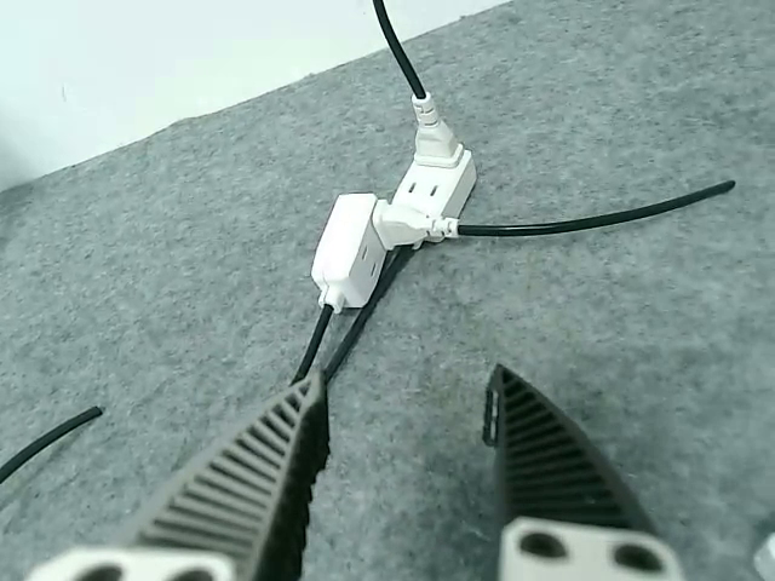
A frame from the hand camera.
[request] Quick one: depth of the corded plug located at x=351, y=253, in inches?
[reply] Around 9.4 in.
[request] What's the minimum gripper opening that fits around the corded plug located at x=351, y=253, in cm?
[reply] That'd be about 3.1 cm.
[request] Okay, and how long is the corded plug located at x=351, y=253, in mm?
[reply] Around 56 mm long.
